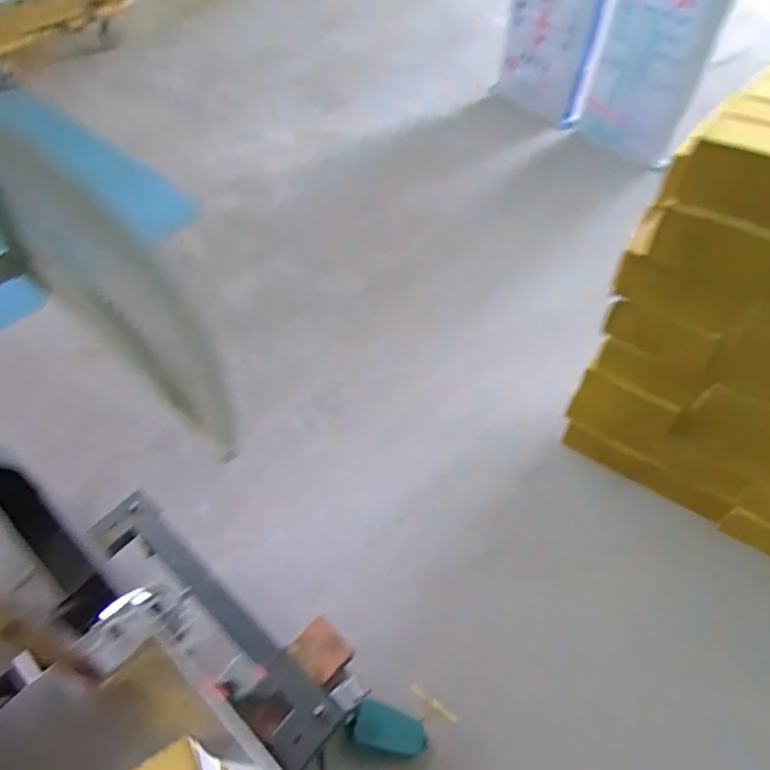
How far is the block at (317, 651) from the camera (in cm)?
109.7
